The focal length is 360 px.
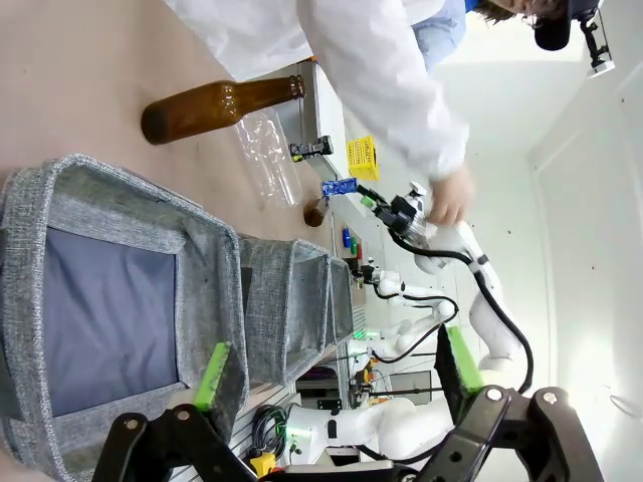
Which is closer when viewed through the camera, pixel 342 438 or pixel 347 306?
pixel 342 438

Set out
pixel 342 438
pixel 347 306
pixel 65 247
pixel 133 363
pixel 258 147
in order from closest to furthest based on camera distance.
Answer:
1. pixel 65 247
2. pixel 133 363
3. pixel 258 147
4. pixel 342 438
5. pixel 347 306

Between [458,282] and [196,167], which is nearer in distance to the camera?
[196,167]

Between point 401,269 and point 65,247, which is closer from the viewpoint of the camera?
point 65,247

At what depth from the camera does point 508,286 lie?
331.8 cm

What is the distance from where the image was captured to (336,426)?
0.953 m

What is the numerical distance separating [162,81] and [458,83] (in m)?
2.245

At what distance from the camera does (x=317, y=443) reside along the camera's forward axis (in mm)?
960

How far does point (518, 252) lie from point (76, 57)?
3.759m

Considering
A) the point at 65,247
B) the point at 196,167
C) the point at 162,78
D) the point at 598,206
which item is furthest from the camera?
the point at 598,206

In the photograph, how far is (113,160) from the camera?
1.069 feet

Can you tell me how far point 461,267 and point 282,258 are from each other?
3.347m

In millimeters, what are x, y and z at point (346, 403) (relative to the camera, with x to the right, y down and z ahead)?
(143, 916, 1998)

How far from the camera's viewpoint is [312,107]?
53.92 inches

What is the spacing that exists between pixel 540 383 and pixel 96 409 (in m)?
4.017

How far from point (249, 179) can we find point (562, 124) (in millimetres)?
2830

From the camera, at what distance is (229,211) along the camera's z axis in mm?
581

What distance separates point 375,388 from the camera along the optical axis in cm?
253.4

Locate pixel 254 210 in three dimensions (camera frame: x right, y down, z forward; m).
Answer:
(-0.127, -0.069, 0.682)

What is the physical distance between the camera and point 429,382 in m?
2.645

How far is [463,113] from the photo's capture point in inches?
100.68

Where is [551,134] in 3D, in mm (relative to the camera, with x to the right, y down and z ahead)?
(1991, -978, 2623)

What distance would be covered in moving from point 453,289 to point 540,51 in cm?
245.6
